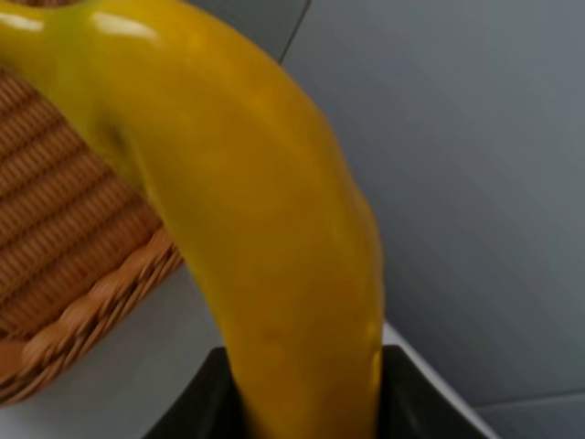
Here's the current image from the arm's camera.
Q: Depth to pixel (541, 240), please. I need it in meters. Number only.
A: 0.401
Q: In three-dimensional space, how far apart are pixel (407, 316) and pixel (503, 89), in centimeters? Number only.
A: 25.4
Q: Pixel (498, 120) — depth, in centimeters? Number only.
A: 37.7
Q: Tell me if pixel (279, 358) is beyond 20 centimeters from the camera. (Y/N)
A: N
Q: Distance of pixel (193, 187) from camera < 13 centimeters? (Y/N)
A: Y
